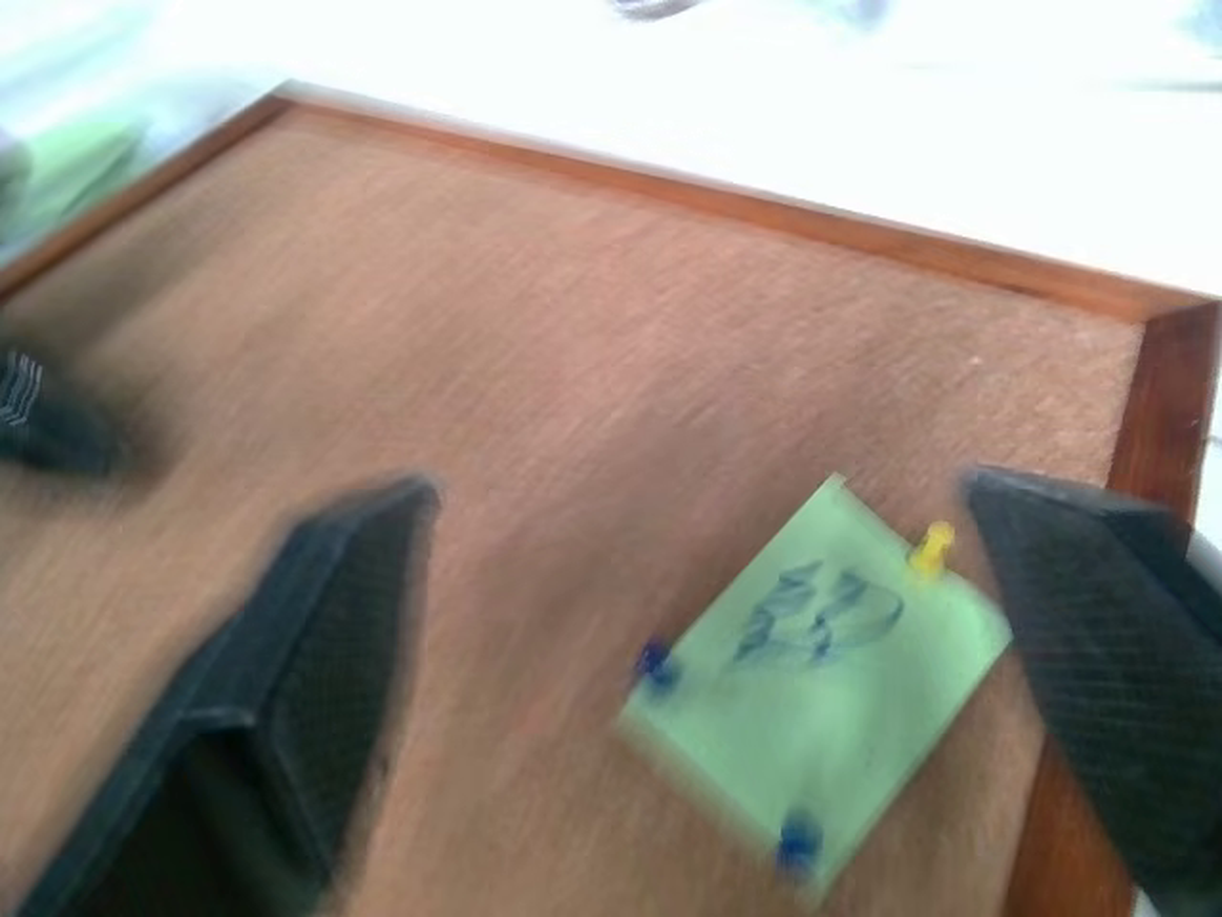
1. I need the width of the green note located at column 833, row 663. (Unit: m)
0.053 meters
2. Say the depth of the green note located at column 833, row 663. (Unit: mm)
164 millimeters
